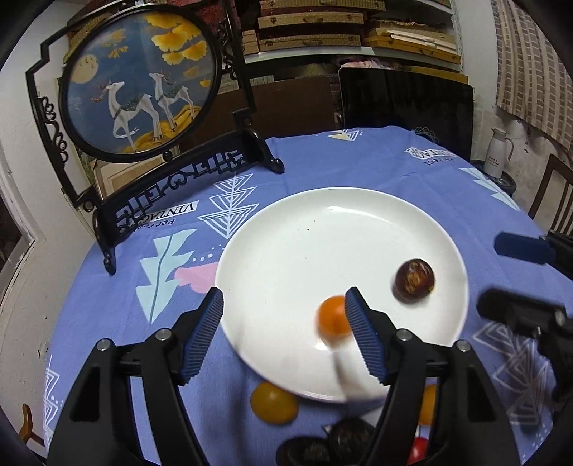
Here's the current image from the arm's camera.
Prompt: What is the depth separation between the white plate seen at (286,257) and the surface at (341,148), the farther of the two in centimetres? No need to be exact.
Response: Around 22 centimeters.

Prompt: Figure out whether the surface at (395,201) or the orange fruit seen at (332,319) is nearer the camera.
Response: The orange fruit seen at (332,319).

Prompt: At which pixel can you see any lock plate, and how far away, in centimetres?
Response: Not in the image.

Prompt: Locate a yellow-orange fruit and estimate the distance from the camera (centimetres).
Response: (274,402), 12 centimeters

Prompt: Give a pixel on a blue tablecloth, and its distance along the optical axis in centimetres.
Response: (118,315), 22 centimeters

